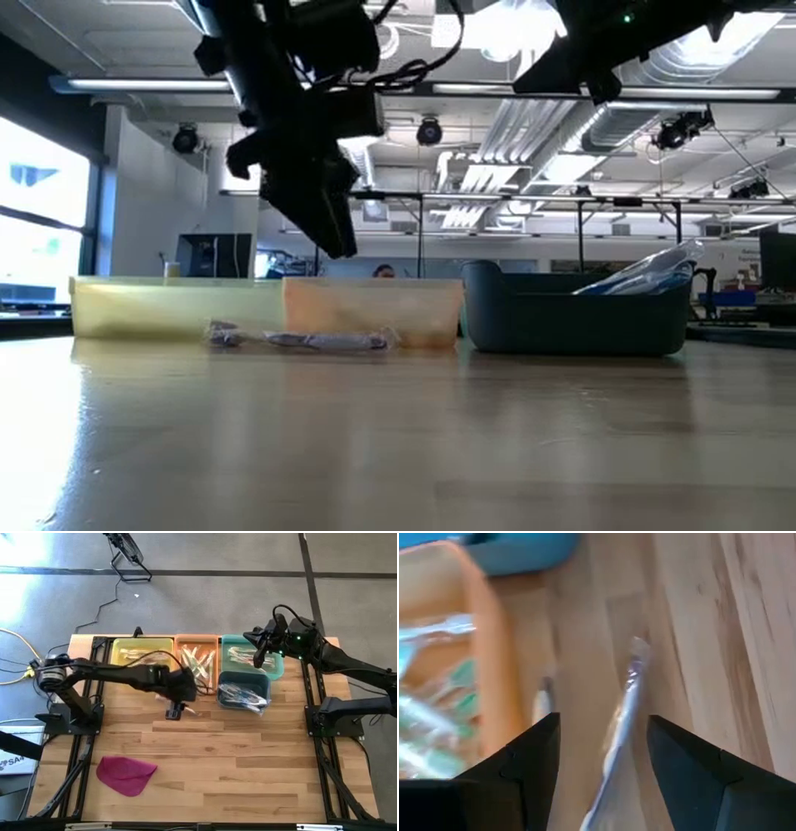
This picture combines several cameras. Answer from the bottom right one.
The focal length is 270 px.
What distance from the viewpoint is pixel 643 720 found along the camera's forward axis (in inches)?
7.49

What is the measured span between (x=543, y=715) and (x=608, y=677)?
5.5cm

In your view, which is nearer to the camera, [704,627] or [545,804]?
[545,804]

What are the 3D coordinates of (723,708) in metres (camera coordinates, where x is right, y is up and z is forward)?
(0.085, -0.018, 0.187)

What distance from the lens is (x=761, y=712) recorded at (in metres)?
0.184

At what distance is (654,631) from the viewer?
7.71 inches

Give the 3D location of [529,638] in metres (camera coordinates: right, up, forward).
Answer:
(-0.052, 0.033, 0.204)

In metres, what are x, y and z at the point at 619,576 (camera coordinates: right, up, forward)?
(0.016, 0.079, 0.202)

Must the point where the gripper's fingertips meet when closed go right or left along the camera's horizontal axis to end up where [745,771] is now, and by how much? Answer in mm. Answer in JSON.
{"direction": "right", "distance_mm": 31}

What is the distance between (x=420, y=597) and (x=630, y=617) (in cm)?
15.2

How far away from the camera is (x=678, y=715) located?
188mm

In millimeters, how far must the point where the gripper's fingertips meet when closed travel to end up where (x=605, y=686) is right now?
87

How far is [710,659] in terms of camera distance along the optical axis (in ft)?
0.623

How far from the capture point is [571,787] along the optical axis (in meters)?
0.190

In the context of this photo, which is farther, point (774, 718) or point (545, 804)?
point (774, 718)

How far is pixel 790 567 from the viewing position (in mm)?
192

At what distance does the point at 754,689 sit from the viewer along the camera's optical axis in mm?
186

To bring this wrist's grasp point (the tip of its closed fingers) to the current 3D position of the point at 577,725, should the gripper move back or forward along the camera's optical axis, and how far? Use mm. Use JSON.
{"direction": "forward", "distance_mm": 84}

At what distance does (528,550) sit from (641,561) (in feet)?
0.276

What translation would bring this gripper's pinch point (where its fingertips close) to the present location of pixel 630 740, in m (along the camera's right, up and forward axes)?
(0.020, -0.021, 0.080)

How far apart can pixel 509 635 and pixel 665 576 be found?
123 mm

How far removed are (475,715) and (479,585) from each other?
0.090 metres

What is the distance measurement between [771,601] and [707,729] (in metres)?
0.099

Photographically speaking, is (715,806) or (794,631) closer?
(715,806)

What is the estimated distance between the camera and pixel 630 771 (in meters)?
0.187
